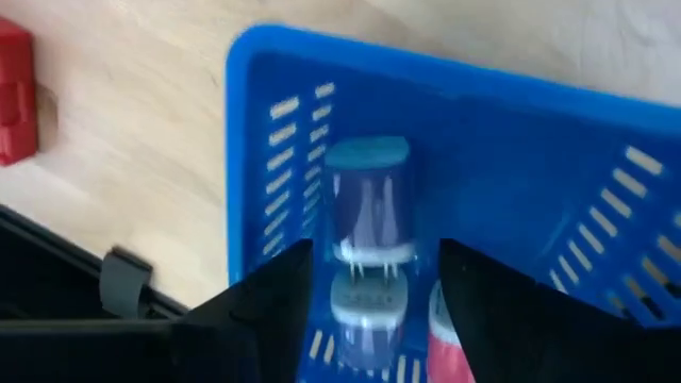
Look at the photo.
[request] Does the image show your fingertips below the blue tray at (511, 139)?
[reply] yes
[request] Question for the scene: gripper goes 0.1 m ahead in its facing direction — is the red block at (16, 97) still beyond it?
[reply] no
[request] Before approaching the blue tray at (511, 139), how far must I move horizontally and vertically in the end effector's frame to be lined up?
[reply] 47 mm to the right / 31 mm up
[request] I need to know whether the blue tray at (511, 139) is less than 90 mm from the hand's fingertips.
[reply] yes
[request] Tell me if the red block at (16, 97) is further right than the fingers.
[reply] no
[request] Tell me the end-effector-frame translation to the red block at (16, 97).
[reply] 152 mm to the left / 42 mm up / 57 mm forward
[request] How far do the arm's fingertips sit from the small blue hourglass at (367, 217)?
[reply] roughly 13 mm
